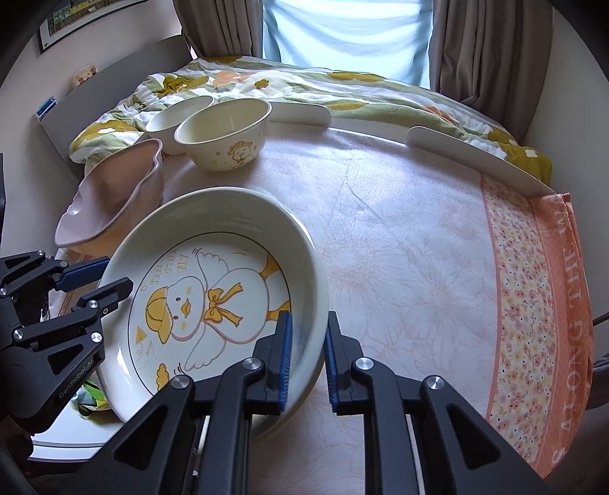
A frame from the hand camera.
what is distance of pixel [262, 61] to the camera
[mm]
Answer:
Roughly 1030 millimetres
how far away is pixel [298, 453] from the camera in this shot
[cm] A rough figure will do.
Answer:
Roughly 12 centimetres
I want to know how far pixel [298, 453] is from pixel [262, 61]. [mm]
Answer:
Roughly 1650 millimetres
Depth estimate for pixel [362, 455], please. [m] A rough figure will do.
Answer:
Roughly 0.11 metres
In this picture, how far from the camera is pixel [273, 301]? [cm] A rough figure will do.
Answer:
Roughly 14 centimetres
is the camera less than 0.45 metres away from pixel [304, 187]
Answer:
Yes
